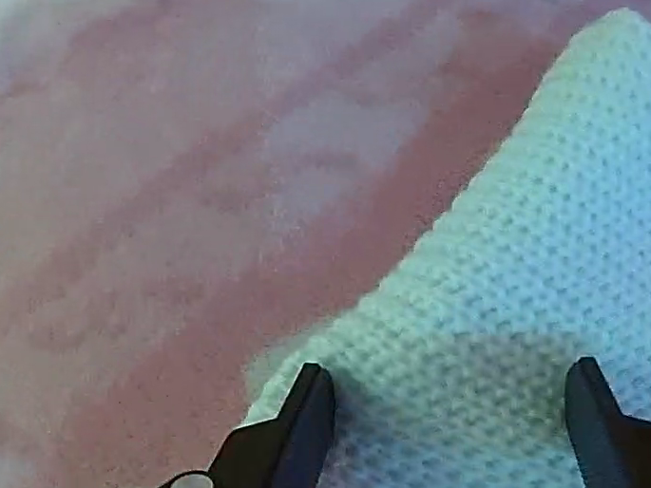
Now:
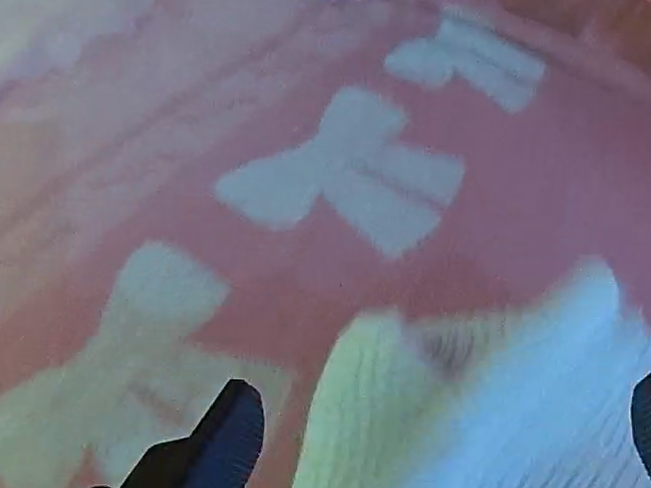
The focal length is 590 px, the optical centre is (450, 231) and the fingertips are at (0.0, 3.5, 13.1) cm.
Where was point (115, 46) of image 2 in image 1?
[123, 37]
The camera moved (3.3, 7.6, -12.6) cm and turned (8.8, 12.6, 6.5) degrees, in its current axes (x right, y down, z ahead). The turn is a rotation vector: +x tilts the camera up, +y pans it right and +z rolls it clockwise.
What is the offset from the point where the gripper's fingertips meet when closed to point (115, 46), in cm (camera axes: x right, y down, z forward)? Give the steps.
Same point in image 1: (123, 37)
Lens distortion: too large to triangulate
Estimated depth ≈ 26.5 cm
Right of the camera ≈ -17.8 cm
Down from the camera ≈ -9.8 cm
Offset = (right, down, depth) - fingertips = (-17.8, -9.8, 26.5) - (0.0, 3.5, 13.1) = (-17.8, -13.3, 13.4) cm
Between the fingers? no
